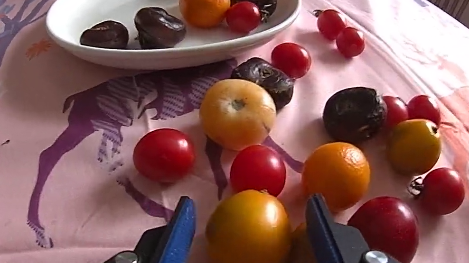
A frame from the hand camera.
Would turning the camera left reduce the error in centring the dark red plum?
no
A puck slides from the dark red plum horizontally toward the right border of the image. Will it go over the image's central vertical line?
no
